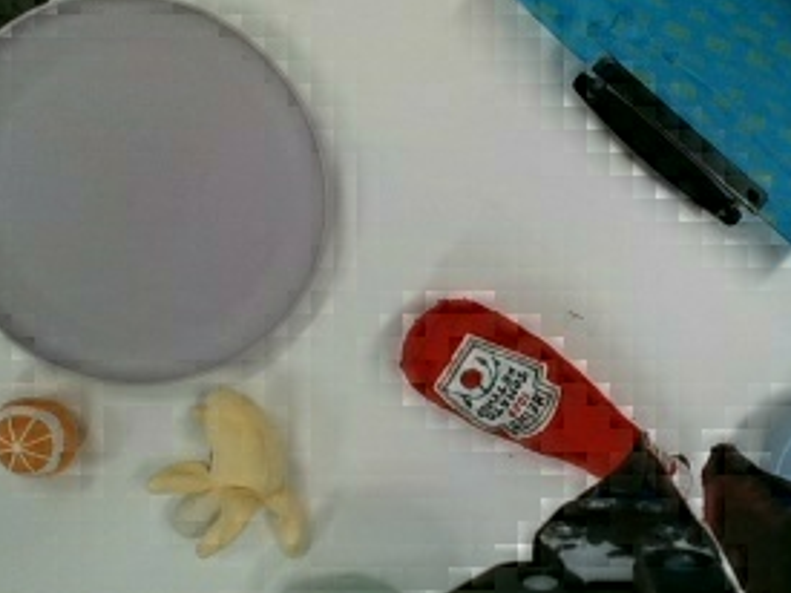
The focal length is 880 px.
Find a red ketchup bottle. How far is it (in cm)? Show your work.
Pixel: (478, 364)
Opposite edges: (498, 435), (548, 348)
Size in pixels = √((548 - 498)² + (435 - 348)²) = 100 px
True size ≈ 5.6 cm
Depth = focal length × true size / size in pixels = 880 × 5.6 / 100 = 49.3 cm
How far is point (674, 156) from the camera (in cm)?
49.5
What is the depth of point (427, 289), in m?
0.512
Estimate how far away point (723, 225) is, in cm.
52.5
